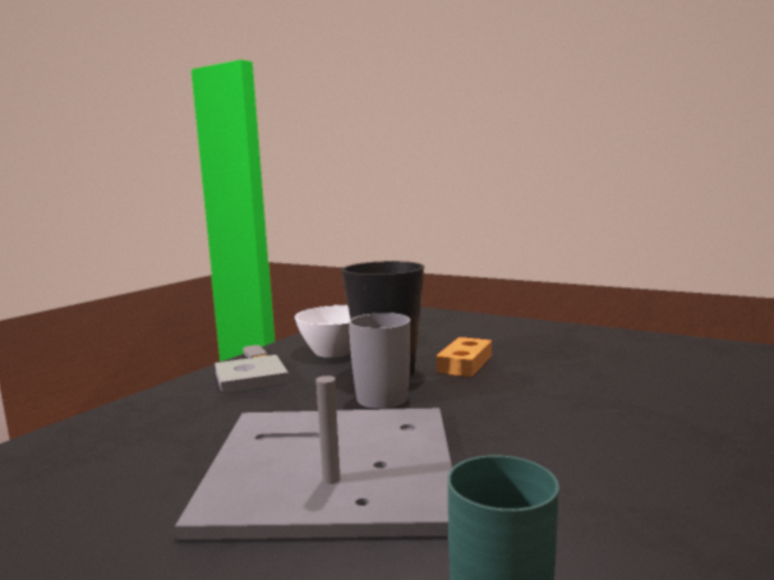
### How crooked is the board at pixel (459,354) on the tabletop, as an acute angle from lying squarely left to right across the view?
approx. 65°

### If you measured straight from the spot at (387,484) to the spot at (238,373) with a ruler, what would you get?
approx. 25.5cm

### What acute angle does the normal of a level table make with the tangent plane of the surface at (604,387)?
approx. 90°

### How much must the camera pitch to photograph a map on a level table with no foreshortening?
approx. 79°

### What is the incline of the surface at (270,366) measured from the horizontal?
approx. 0°

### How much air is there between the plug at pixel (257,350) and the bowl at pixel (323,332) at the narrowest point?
approx. 4.3cm

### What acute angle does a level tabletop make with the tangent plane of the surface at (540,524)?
approx. 90°

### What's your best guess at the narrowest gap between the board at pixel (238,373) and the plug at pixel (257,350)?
approx. 1.4cm

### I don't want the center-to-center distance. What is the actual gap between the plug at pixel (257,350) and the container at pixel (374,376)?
approx. 14.5cm

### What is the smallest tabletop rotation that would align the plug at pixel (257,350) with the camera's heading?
approx. 26°

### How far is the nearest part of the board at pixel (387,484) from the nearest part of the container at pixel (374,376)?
approx. 2.2cm

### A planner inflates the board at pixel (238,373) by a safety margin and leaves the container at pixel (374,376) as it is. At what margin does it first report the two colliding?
approx. 7.9cm

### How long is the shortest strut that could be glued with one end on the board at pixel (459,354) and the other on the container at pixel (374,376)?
approx. 6.0cm

